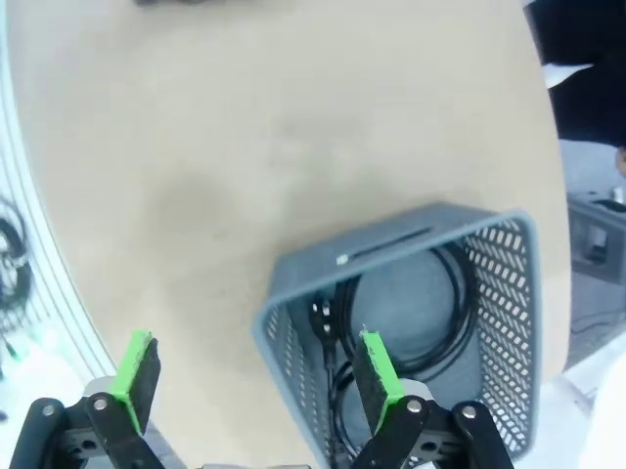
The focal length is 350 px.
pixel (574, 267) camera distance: 123.3cm
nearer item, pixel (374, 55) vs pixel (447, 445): Pixel (447, 445)
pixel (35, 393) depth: 50.0cm
